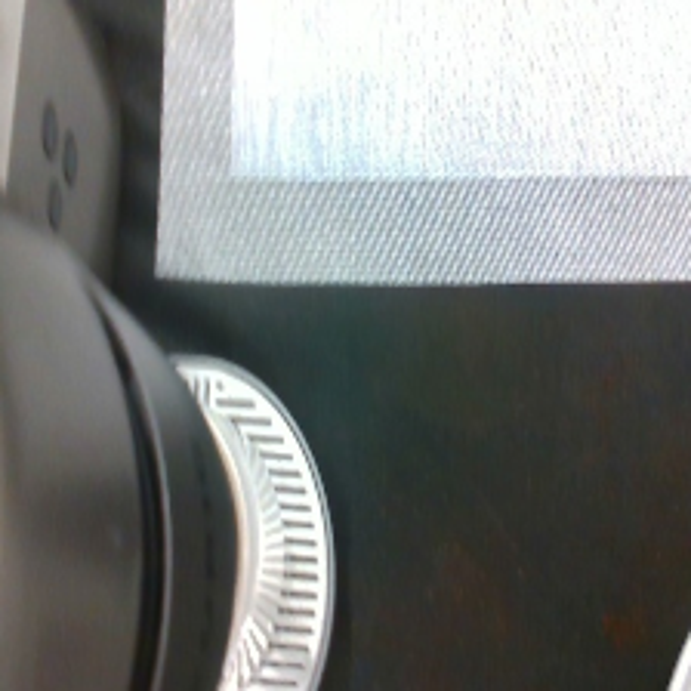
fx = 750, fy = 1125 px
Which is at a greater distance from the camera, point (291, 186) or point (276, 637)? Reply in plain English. Point (291, 186) sits farther back.
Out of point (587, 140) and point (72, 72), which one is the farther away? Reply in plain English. Farther: point (587, 140)
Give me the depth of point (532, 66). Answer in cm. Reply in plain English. About 44.6 centimeters from the camera.
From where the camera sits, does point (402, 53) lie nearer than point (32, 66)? No
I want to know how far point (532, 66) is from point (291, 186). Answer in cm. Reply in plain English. ~14.8 centimeters
